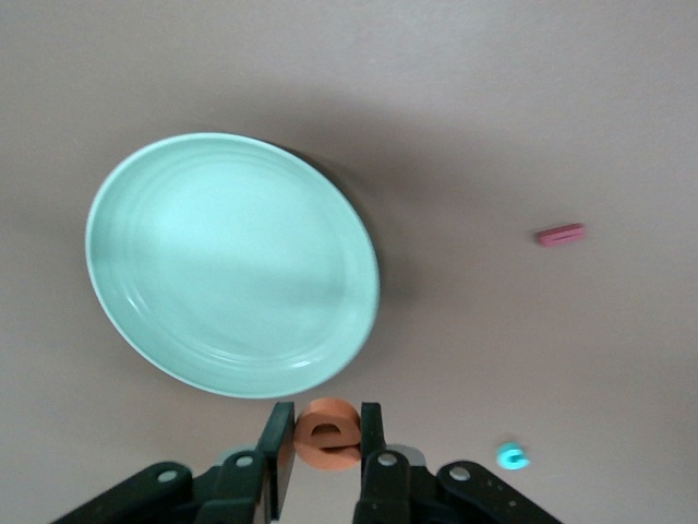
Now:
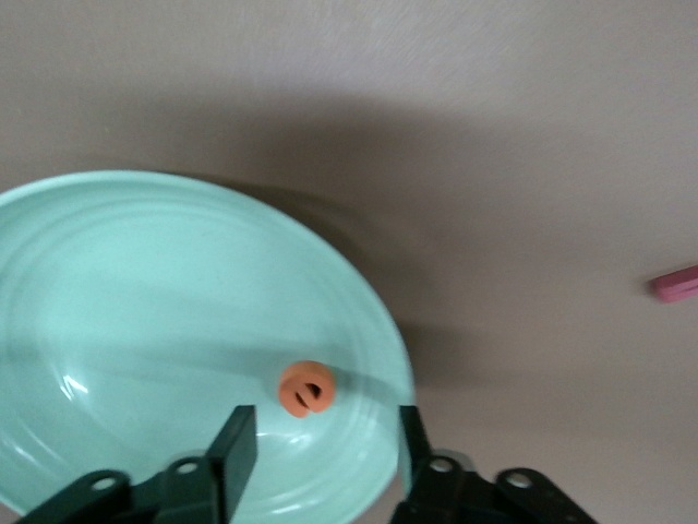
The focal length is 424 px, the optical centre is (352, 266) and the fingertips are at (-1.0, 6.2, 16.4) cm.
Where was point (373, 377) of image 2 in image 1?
[357, 289]
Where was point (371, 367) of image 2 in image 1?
[356, 281]
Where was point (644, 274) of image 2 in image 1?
[534, 227]
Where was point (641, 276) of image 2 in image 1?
[532, 229]
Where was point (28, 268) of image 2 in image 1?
[147, 198]
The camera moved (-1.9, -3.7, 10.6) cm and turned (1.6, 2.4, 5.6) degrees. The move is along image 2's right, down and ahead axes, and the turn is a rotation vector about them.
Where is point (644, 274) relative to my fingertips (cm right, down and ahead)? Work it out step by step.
Same point in image 1: (534, 227)
Lens distortion: small
With the camera's turn undone = (534, 227) rotated by (-1.6, -2.4, -5.6) degrees = (509, 223)
Shift in x = 509 - 644 = -135 px
Pixels from centre = 509 - 352 = 157 px
Depth = (focal length * move right - pixels from centre * move ahead) / shift = (424 * (-1.9) - 157 * 10.6) / (-135) = (-805.6 - 1664.2) / (-135) = -2469.8 / (-135) = 18.3 cm
Right of the camera = (x - centre x) * depth / focal length = (644 - 352) * 18.3 / 424 = 12.6 cm
Down from the camera = (y - centre y) * depth / focal length = (274 - 266) * 18.3 / 424 = 0.3 cm
From the fingertips = (right, down, depth) - fingertips = (12.6, 0.3, 18.3) - (-1.0, 6.2, 16.4) = (13.6, -5.9, 1.9) cm
Between the fingers? no
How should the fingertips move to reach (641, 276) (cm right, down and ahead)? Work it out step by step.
Same point in image 1: (532, 229)
Lens distortion: small
With the camera's turn undone = (532, 229) rotated by (-1.6, -2.4, -5.6) degrees = (507, 225)
Shift in x = 507 - 641 = -134 px
Pixels from centre = 507 - 352 = 155 px
Depth = (focal length * move right - pixels from centre * move ahead) / shift = (424 * (-1.9) - 155 * 10.6) / (-134) = (-805.6 - 1643) / (-134) = -2448.6 / (-134) = 18.3 cm
Right of the camera = (x - centre x) * depth / focal length = (641 - 352) * 18.3 / 424 = 12.5 cm
Down from the camera = (y - centre y) * depth / focal length = (276 - 266) * 18.3 / 424 = 0.4 cm
From the fingertips = (right, down, depth) - fingertips = (12.5, 0.4, 18.3) - (-1.0, 6.2, 16.4) = (13.5, -5.8, 1.9) cm
Between the fingers? no
